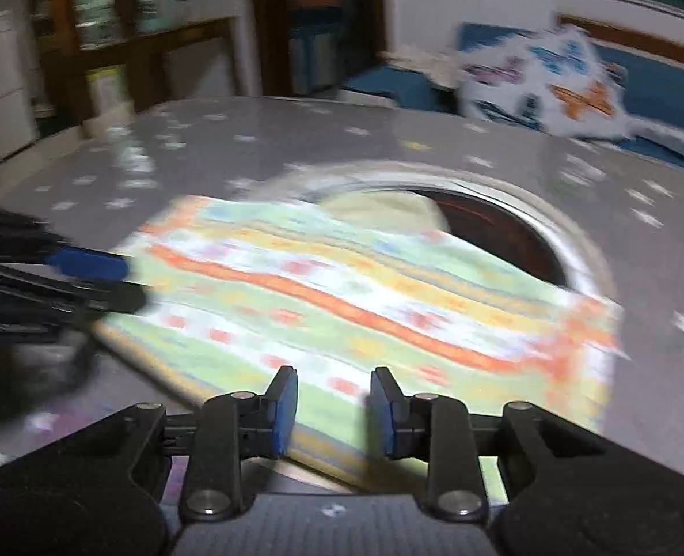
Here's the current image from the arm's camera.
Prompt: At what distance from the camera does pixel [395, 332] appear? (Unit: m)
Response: Approximately 0.216 m

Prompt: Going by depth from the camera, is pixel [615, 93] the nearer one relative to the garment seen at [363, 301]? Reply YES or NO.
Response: NO

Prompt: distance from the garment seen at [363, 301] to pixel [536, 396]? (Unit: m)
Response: Approximately 0.105 m

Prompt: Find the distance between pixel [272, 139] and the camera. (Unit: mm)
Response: Approximately 499 mm

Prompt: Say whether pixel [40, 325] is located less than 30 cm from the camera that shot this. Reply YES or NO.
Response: YES

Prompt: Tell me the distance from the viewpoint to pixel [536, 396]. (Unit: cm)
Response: Approximately 17.5 cm

